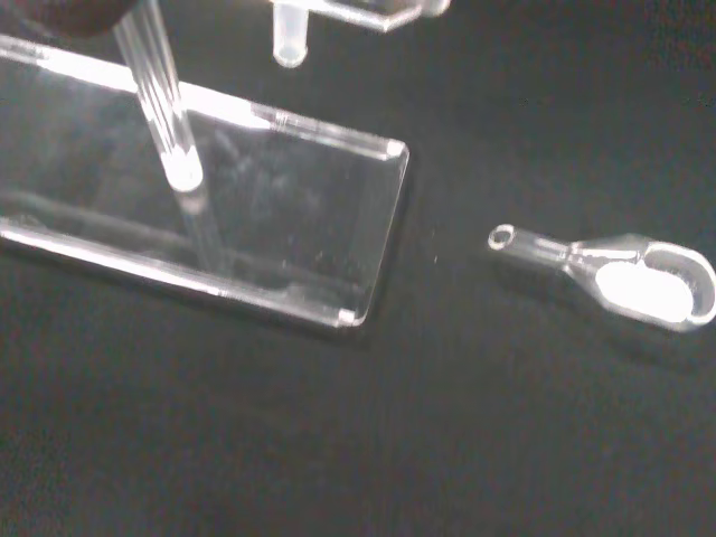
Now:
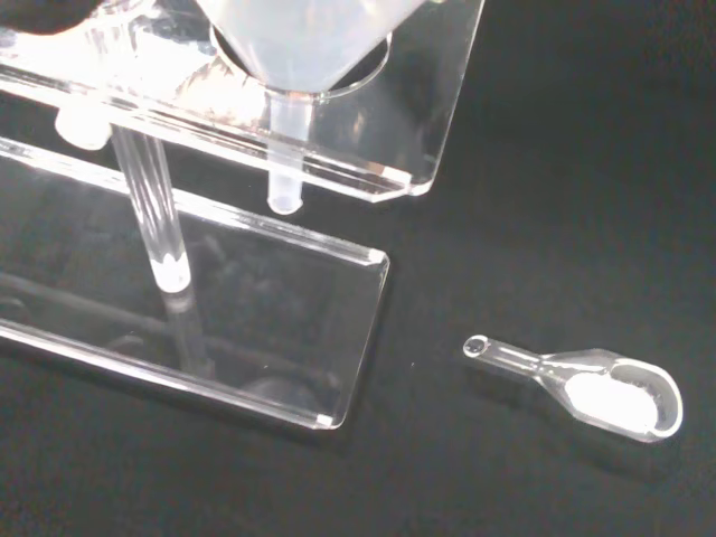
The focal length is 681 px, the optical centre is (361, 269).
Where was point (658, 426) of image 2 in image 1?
[694, 313]
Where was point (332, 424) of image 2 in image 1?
[354, 321]
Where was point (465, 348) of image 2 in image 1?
[490, 239]
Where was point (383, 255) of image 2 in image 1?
[402, 147]
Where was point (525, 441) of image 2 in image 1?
[553, 332]
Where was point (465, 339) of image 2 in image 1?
[490, 230]
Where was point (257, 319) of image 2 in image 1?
[274, 217]
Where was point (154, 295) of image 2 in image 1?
[167, 196]
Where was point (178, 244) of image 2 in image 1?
[186, 134]
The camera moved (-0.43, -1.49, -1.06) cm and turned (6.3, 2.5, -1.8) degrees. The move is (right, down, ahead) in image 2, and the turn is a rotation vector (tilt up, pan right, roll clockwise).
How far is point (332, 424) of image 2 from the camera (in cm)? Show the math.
In image 1: (354, 321)
Lens distortion: small
Without the rotation = (354, 321) rotated by (-6.3, -2.5, 1.8) degrees = (321, 397)
Shift in y = 397 - 424 = -27 px
Pixels from centre = 397 - 269 = 128 px
Depth = (focal length * move down - pixels from centre * move ahead) / shift = (681 * (-1.49) - 128 * (-1.06)) / (-27) = (-1014.69 - (-135.68)) / (-27) = -879.01 / (-27) = 32.6 cm
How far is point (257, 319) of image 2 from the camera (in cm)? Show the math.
In image 1: (274, 217)
Lens distortion: small
Without the rotation = (274, 217) rotated by (-6.3, -2.5, 1.8) degrees = (244, 289)
Shift in y = 289 - 319 = -30 px
Pixels from centre = 289 - 269 = 20 px
Depth = (focal length * move down - pixels from centre * move ahead) / shift = (681 * (-1.49) - 20 * (-1.06)) / (-30) = (-1014.69 - (-21.2)) / (-30) = -993.49 / (-30) = 33.1 cm
